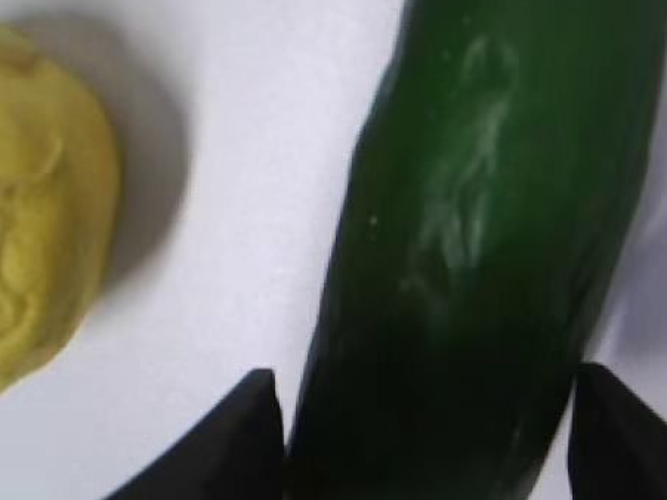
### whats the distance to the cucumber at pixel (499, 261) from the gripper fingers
1.5 in

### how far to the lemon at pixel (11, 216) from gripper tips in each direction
Left: 2.4 in, up: 1.3 in, forward: 0.2 in

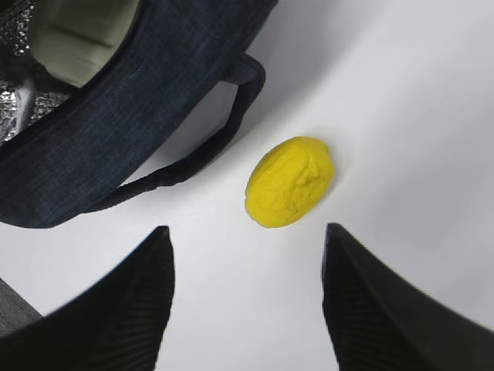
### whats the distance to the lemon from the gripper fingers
4.6 in

